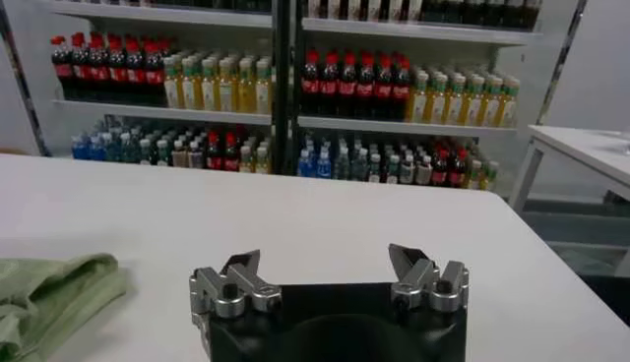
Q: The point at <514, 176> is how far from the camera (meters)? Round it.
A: 1.36 m from the camera.
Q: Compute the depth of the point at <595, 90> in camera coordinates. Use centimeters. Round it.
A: Maybe 182 cm.
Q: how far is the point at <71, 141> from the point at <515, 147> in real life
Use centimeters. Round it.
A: Around 195 cm.
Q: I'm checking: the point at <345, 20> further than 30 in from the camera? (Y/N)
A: Y
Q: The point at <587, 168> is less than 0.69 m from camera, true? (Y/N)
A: N
